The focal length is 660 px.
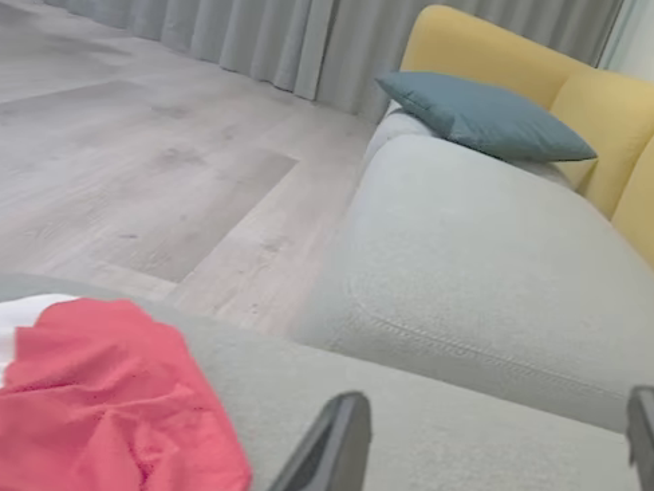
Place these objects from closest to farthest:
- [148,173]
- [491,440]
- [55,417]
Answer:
[55,417] → [491,440] → [148,173]

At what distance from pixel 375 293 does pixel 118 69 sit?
254.1cm

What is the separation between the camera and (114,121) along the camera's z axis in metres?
2.229

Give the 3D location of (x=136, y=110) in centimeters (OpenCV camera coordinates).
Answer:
(-59.3, -42.3, 243.0)

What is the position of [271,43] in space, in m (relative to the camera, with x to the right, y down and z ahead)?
(-0.253, -1.024, 3.751)

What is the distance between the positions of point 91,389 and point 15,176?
4.708 ft

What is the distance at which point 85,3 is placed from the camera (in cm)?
382.6

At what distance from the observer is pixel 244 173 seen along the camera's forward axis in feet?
7.029

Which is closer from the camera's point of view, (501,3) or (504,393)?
(504,393)

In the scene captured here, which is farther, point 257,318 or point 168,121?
point 168,121

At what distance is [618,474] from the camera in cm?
38.7

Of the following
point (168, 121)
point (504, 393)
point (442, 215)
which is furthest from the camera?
point (168, 121)

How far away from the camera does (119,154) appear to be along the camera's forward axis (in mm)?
1953

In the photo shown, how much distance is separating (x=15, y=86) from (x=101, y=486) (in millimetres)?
2236

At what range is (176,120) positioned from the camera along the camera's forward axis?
246.9 cm

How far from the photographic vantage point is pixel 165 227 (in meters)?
1.575

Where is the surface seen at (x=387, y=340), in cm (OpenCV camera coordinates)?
(5.7, 8.9, 62.7)

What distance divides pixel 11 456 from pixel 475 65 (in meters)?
2.799

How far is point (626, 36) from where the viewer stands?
3108mm

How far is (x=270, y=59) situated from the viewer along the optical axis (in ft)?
12.382

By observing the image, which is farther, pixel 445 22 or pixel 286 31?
pixel 286 31

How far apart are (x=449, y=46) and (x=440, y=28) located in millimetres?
78

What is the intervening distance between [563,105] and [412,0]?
1392 mm
